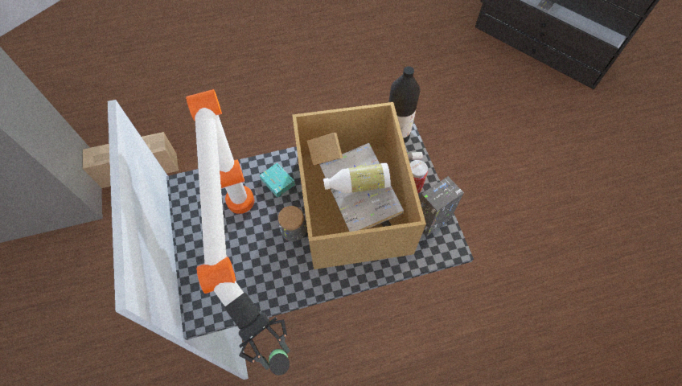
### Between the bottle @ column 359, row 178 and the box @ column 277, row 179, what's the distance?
0.3 m

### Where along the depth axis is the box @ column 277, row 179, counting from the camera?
1.4 m

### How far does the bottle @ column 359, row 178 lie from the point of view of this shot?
1.2 m

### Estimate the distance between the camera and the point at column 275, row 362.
1.0 m

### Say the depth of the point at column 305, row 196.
1.2 m

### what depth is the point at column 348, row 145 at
1.5 m

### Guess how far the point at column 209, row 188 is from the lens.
1.1 m

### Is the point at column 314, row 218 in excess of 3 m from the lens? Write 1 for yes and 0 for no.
0

